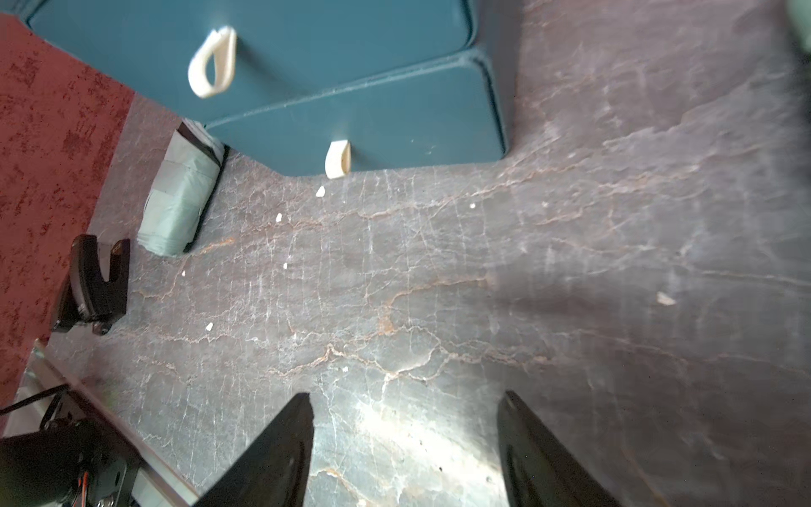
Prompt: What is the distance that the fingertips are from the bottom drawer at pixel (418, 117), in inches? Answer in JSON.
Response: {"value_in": 5}

